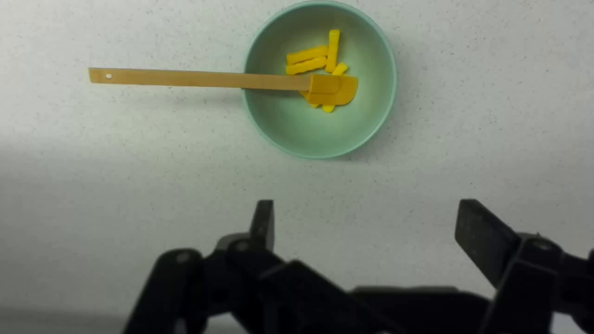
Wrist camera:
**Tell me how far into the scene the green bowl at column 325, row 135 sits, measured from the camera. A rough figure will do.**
approximately 44 centimetres

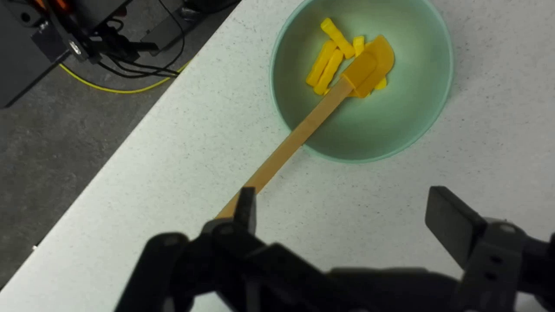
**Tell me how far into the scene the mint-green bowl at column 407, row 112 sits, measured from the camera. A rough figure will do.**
approximately 34 centimetres

